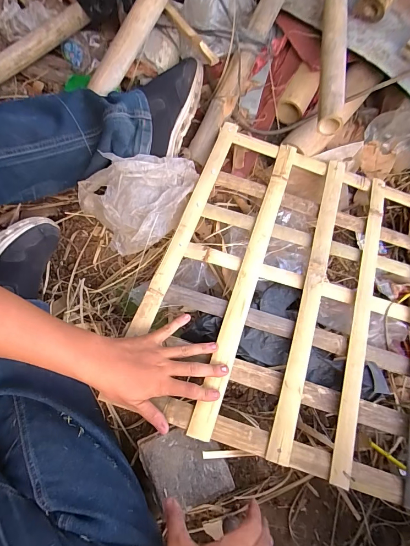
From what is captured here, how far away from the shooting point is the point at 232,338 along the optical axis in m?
0.443

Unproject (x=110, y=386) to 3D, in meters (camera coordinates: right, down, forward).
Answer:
(-0.111, 0.133, 0.350)

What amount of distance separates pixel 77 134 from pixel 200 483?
545 millimetres

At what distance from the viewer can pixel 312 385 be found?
439 mm

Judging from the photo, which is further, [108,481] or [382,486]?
[382,486]

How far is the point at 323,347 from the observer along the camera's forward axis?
1.533ft

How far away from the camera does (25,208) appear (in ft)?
1.832

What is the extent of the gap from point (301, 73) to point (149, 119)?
0.351 m

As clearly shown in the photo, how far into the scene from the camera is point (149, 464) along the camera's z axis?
0.374 metres

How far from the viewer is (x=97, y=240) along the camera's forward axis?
576mm

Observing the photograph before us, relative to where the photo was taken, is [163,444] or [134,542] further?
[163,444]

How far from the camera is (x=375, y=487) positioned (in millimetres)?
383

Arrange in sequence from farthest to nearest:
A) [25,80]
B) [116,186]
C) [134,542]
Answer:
[25,80] → [116,186] → [134,542]

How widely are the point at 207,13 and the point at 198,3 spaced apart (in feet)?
0.112

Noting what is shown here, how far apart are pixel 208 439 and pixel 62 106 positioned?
557 mm

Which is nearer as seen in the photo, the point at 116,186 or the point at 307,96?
the point at 116,186

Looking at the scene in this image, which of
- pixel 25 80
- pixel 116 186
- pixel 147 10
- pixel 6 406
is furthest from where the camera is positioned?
pixel 25 80

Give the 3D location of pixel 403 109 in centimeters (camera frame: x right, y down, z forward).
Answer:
(38.0, -31.2, 66.7)

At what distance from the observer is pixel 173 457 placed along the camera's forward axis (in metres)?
0.379

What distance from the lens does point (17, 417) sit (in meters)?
0.365

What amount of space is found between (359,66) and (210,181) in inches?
16.75

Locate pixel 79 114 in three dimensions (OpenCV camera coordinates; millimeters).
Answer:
(-209, -259, 529)

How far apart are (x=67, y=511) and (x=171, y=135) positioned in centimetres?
60.1
